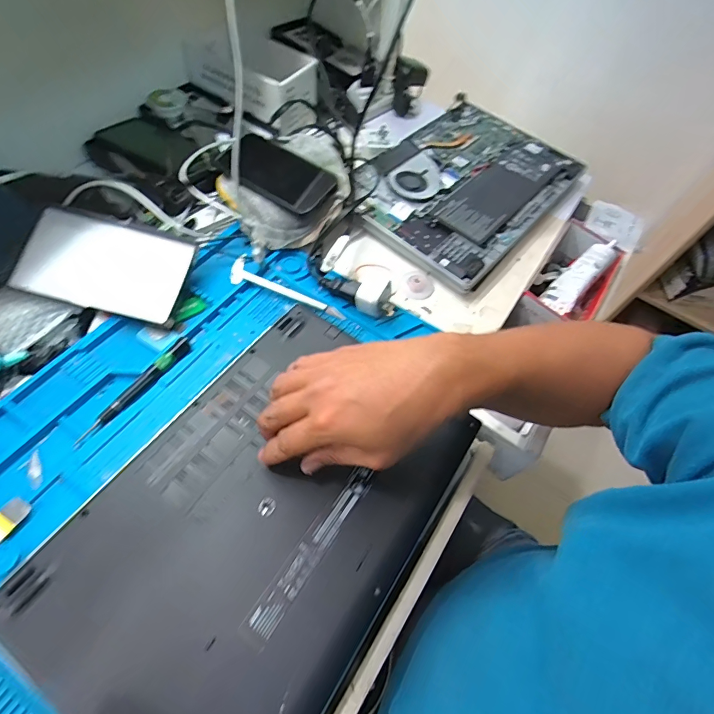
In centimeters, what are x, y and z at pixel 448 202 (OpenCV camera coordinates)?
(12.6, -21.2, 57.0)

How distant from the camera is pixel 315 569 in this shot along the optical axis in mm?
322

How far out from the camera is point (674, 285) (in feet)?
3.337

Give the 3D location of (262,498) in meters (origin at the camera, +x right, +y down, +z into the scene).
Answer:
(-0.079, 0.118, 0.349)

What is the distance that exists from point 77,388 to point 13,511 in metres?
0.114

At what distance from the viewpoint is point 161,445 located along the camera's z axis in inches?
14.25

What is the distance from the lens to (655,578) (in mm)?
222

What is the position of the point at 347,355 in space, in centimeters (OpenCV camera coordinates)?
(-0.7, -0.1, 30.8)

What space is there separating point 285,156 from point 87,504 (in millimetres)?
441

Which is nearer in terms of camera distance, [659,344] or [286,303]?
[659,344]

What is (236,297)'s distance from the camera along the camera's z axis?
0.477 meters

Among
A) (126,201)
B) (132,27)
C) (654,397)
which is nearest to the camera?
(654,397)

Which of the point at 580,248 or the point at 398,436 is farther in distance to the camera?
the point at 580,248

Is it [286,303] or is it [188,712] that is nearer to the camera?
[188,712]

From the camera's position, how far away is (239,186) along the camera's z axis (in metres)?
0.514

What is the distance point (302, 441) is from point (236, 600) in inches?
5.18

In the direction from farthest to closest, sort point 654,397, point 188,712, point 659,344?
point 659,344 > point 654,397 > point 188,712

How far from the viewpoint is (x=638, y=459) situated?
305 mm

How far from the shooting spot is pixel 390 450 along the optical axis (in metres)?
0.288

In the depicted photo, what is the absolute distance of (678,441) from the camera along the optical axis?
10.73 inches

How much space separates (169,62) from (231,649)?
2.456 feet

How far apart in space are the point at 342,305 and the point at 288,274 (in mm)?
80

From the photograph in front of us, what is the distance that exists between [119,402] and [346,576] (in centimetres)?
25.7
